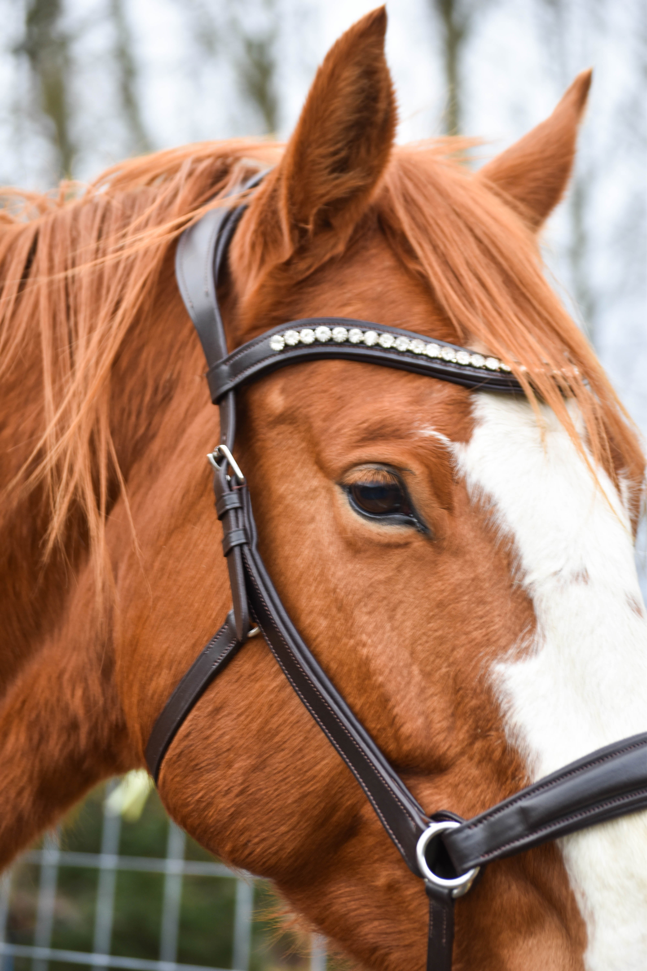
gripper opening for the metal ring at (x=434, y=877) - 43 mm
the crystal browband at (x=359, y=349) depth - 647 mm
the leather strap at (x=331, y=706)_width - 20 mm
the leather strap at (x=331, y=706) depth (from camera) - 615 mm
the leather strap at (x=331, y=706) real-world length - 253 mm
